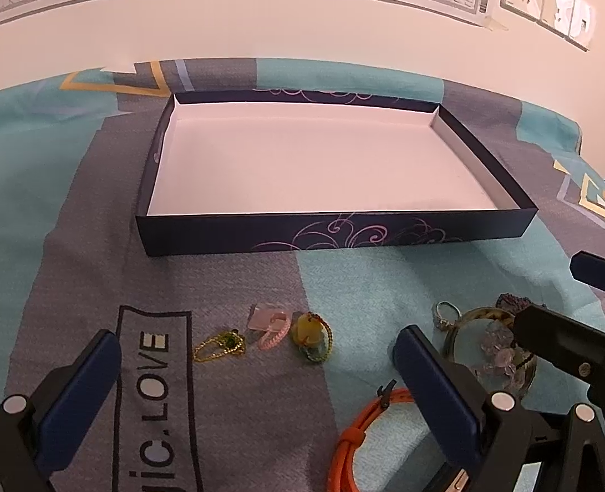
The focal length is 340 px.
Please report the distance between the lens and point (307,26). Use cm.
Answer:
34.2 cm
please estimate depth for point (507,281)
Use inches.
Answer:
8.5 in
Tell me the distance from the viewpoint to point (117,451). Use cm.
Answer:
11.2 cm
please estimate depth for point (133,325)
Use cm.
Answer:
15.8 cm
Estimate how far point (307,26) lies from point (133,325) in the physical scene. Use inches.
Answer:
14.3 in
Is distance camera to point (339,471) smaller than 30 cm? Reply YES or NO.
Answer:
YES
